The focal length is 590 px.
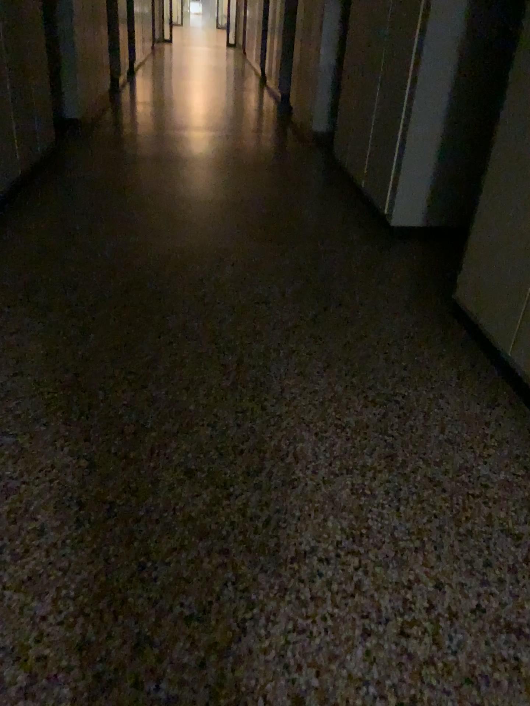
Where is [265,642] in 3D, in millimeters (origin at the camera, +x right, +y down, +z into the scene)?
(3, 725, 1432)

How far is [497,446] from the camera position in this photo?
2.15m

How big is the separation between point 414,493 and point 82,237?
106 inches

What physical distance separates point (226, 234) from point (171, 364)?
1.67 meters

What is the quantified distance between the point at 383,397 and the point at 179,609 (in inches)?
48.3

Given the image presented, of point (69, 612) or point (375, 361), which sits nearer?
point (69, 612)

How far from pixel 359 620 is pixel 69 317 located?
6.36ft

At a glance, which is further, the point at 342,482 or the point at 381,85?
the point at 381,85

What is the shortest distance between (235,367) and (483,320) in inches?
45.8

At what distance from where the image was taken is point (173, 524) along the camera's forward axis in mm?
1738

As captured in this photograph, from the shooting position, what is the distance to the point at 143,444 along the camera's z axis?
205cm

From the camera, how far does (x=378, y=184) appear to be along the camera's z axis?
4.22 meters

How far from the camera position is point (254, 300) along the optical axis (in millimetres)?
3076

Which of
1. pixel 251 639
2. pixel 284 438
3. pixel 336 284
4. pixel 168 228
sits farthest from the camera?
pixel 168 228

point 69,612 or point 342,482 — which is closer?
point 69,612

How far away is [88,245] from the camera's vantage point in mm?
3605

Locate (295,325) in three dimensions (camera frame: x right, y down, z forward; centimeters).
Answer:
(15, -10, 286)

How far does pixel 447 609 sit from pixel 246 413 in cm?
99

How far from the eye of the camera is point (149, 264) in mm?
3406

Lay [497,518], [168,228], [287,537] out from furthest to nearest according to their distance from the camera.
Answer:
[168,228]
[497,518]
[287,537]

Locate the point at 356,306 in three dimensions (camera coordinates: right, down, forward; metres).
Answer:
(0.49, -0.21, 3.10)

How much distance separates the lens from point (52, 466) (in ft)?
6.29

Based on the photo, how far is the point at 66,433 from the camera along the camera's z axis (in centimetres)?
207
